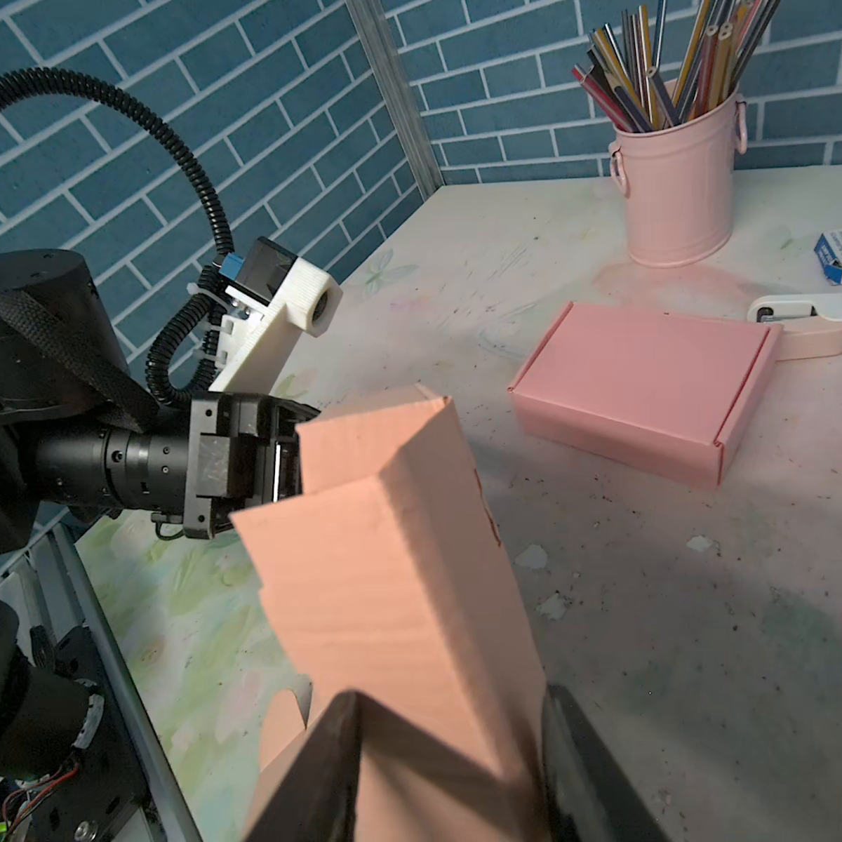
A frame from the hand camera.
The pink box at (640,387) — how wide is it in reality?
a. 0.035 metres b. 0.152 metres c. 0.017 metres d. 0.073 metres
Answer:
b
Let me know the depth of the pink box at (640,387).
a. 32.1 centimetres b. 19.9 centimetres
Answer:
a
